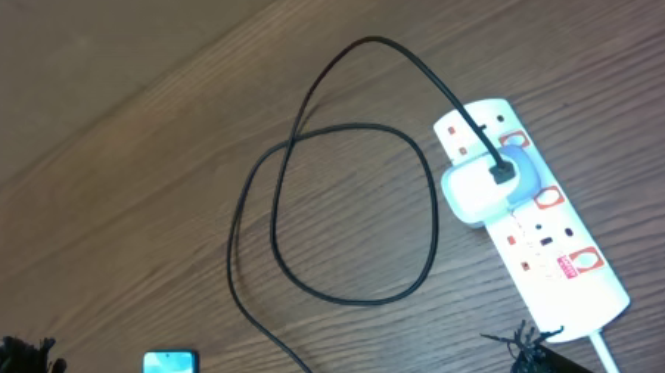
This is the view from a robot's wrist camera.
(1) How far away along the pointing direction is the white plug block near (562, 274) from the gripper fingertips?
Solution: 231 mm.
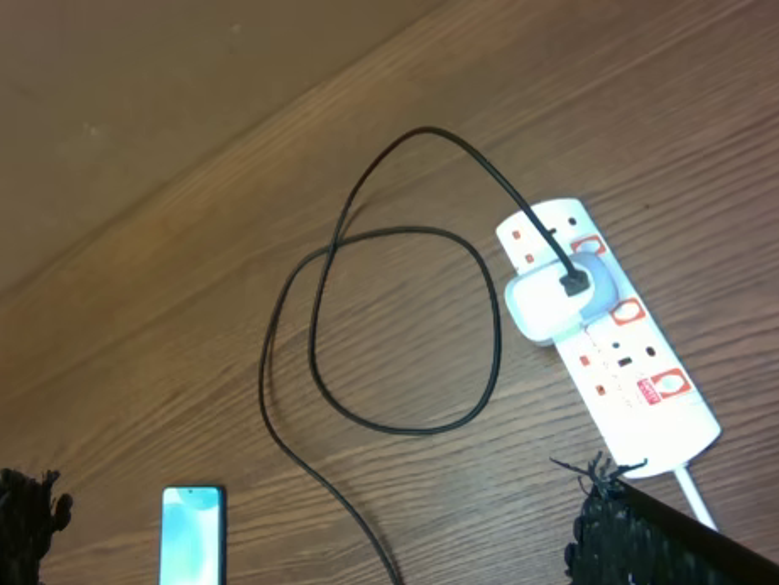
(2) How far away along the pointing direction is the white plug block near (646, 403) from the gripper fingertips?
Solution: 229 mm.
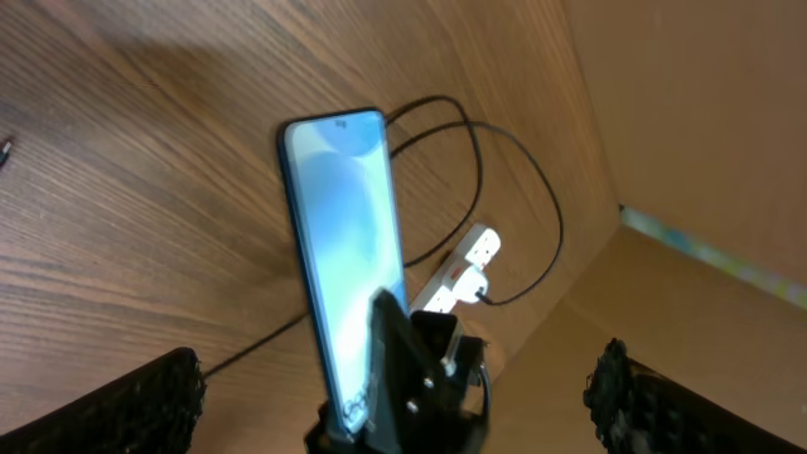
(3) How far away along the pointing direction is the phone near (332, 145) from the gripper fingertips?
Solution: 97 mm.
